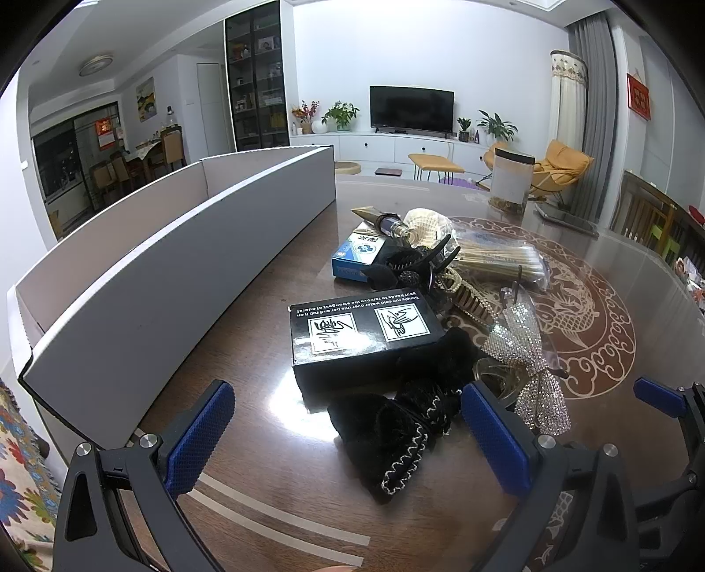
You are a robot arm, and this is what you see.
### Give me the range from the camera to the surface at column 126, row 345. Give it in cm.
About 13.7 cm.

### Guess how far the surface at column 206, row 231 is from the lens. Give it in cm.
19.4 cm from the camera.

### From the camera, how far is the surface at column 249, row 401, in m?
The camera is 0.175 m from the surface at column 249, row 401.

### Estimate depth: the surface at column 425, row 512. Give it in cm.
Roughly 11.5 cm.

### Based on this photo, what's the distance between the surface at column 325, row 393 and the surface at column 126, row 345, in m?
Estimated: 0.141 m.

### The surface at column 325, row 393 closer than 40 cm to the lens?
Yep.

